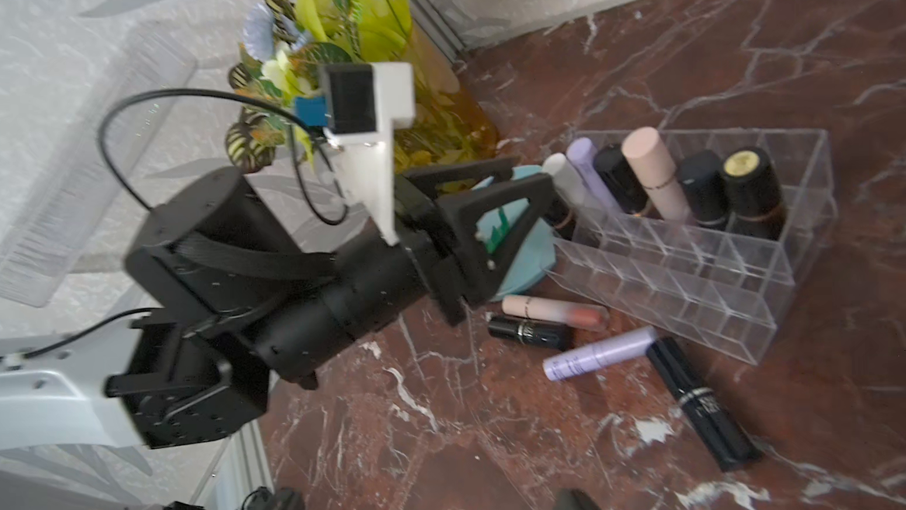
<question>Is the right half of the image free of the lilac tube @ <597, 356>?</question>
<answer>no</answer>
<question>From the camera's view, if a tape measure were pulled out from the gripper to reach the lilac tube @ <597, 356>, which way would it extend, right or left?</question>
<answer>right</answer>
<question>If fog creeps into the image from the bottom edge, which of the black tube @ <721, 433> or the lilac tube @ <597, 356> is swallowed first?</question>
<answer>the black tube</answer>
<question>Is the right half of the image free of the part of the organizer @ <682, 297>?</question>
<answer>no</answer>
